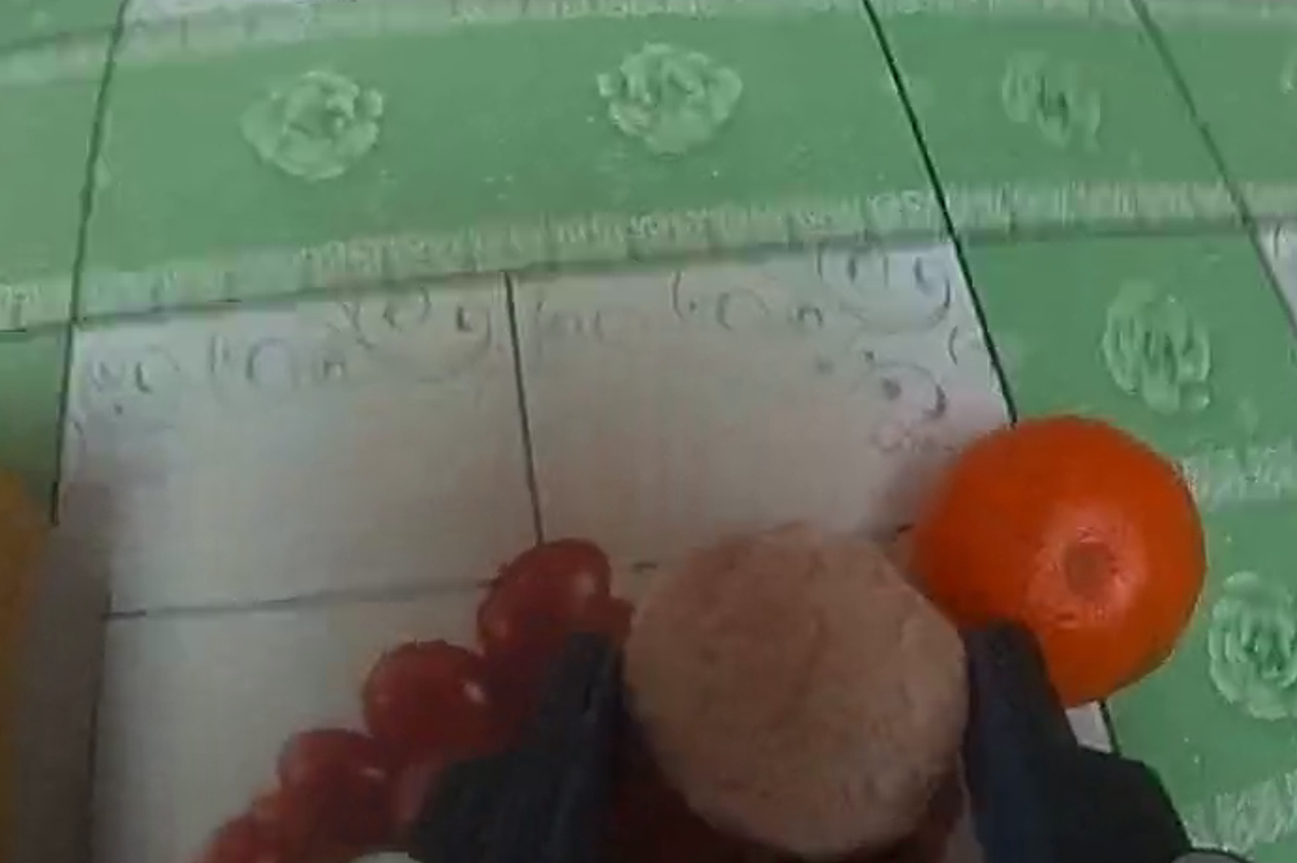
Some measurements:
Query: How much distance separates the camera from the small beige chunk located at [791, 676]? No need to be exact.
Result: 4 inches
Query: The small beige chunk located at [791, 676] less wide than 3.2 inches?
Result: yes
